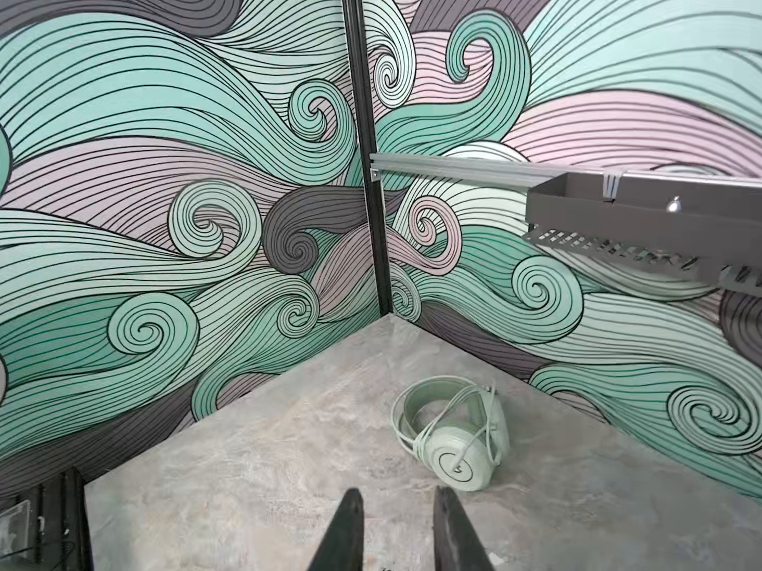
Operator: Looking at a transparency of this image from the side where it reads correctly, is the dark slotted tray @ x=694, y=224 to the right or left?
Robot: Right.
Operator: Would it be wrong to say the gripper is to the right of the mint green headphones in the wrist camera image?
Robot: Yes.
